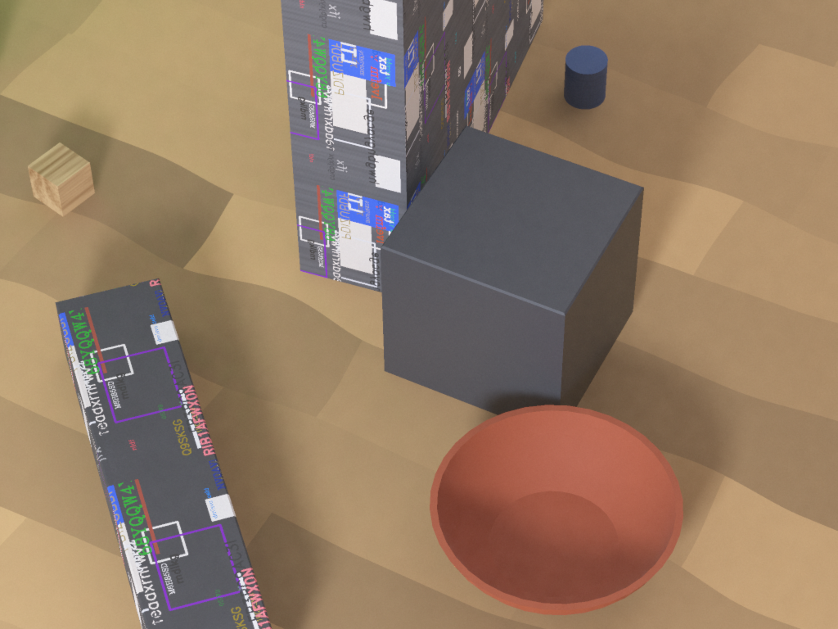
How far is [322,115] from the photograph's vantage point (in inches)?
39.10

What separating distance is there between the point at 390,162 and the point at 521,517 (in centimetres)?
16.0

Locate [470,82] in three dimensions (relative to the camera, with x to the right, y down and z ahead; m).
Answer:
(0.023, -0.106, 1.071)

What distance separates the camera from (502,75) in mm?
1131

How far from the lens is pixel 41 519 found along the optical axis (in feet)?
3.236

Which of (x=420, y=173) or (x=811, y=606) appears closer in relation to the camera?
(x=811, y=606)

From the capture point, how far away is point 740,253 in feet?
3.547

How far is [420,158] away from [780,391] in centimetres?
18.8

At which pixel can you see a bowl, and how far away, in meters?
(556, 509), 0.982 meters

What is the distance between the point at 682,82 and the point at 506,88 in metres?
0.088

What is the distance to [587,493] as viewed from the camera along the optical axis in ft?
3.234

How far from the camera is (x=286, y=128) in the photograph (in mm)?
1138

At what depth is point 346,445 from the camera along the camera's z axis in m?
1.010

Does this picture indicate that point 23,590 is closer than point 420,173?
Yes

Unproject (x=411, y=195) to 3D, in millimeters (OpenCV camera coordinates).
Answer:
(-3, -52, 1020)

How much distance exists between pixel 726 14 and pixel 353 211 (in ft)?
0.867

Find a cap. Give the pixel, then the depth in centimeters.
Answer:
[585,77], 112.8 centimeters

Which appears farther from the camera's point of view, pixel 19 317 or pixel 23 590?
pixel 19 317

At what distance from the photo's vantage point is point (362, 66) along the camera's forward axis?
963 mm
